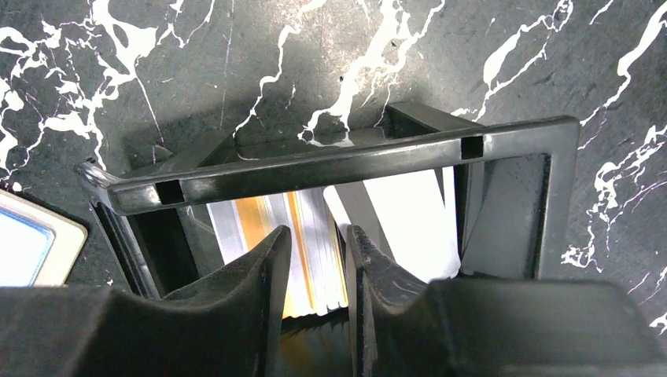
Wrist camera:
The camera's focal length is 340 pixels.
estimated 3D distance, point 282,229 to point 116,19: 4.7 in
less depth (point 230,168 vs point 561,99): point 230,168
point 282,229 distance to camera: 5.5 in
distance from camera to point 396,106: 6.4 in
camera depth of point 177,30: 6.0 in
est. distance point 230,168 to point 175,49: 3.6 in
